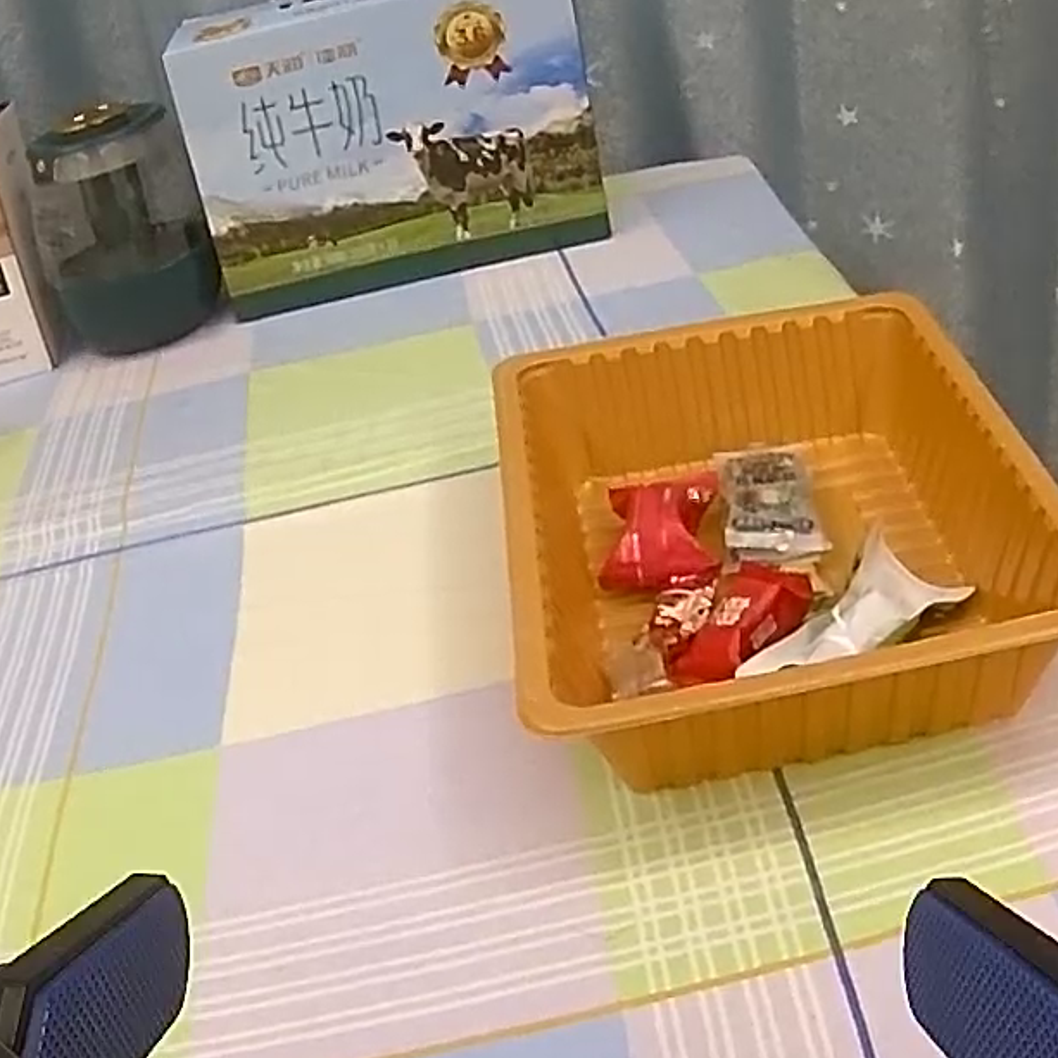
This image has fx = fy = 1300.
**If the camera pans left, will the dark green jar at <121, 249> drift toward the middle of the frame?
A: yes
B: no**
A

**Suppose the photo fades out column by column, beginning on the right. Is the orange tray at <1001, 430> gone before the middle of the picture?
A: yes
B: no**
A

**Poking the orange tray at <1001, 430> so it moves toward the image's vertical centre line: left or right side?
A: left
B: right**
B

